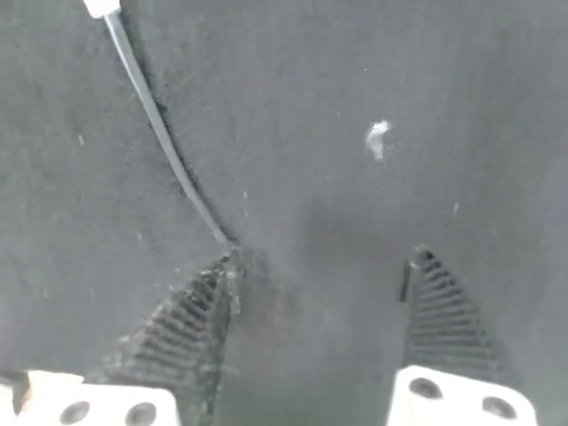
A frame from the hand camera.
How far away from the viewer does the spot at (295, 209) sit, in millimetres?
Approx. 163 mm
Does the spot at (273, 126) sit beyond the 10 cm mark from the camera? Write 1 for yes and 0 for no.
1
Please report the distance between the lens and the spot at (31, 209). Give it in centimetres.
Approx. 15.1 cm
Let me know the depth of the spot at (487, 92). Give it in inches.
Approx. 6.2 in
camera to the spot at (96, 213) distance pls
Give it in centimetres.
Approx. 15.5 cm
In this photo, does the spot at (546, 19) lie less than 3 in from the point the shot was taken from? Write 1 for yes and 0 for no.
0
